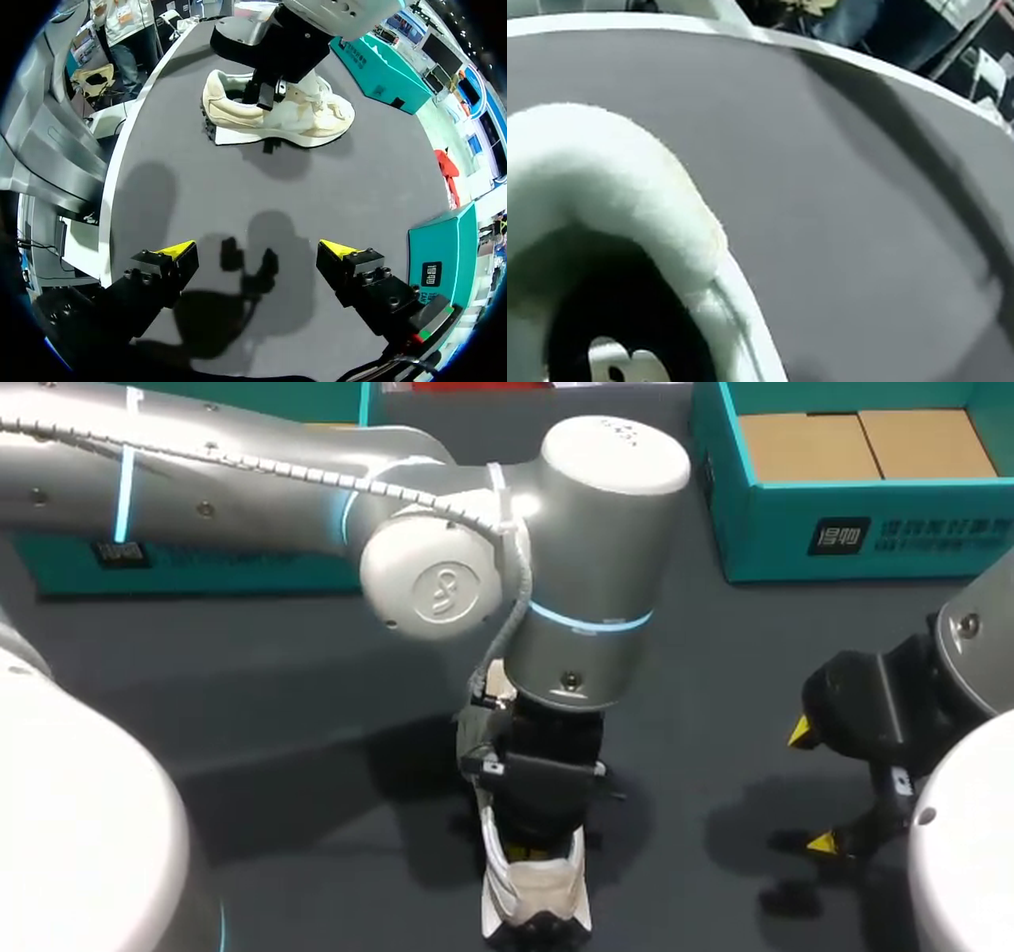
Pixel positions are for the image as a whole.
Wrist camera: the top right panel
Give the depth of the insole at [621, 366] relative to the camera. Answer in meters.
Roughly 0.095 meters
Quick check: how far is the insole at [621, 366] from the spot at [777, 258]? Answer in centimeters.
Roughly 10.8 centimeters
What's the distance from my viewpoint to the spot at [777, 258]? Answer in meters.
Roughly 0.188 meters
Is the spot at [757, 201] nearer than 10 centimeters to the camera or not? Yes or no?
No
